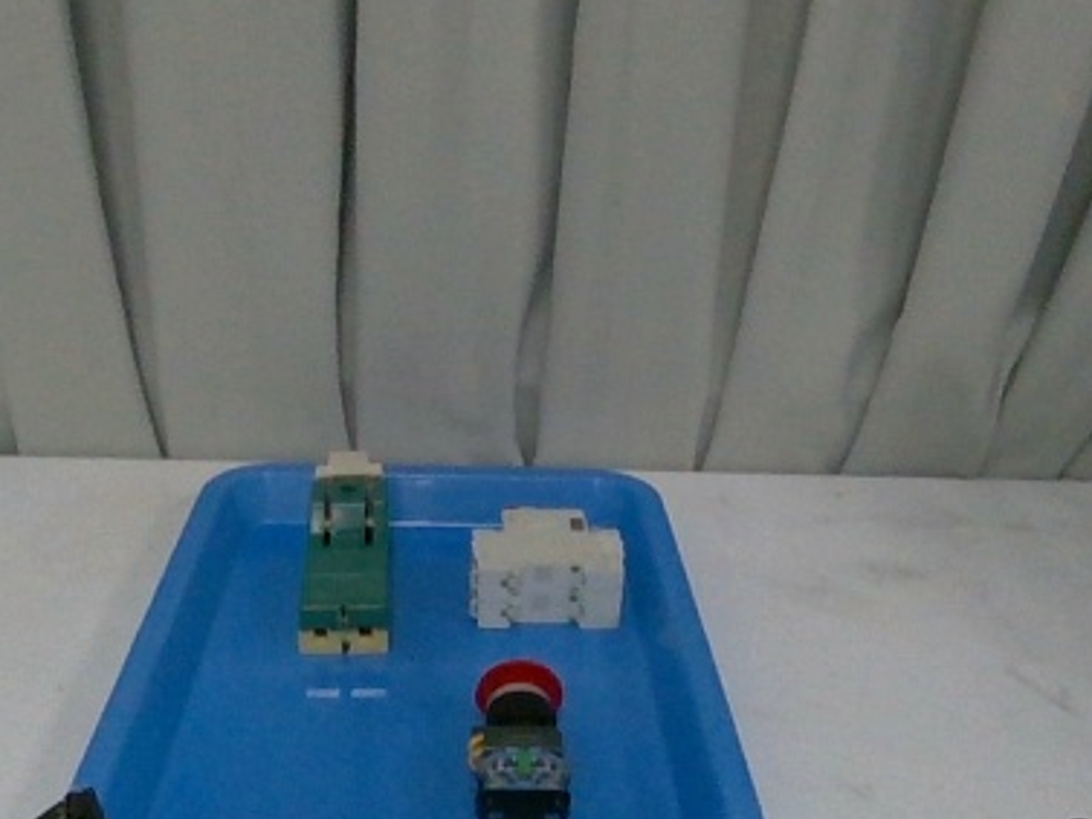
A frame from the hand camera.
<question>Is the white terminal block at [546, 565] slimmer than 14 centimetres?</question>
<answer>yes</answer>
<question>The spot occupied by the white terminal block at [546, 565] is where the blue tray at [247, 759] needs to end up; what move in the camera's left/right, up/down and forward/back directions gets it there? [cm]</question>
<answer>right by 13.6 centimetres, then up by 8.5 centimetres, then forward by 7.3 centimetres</answer>
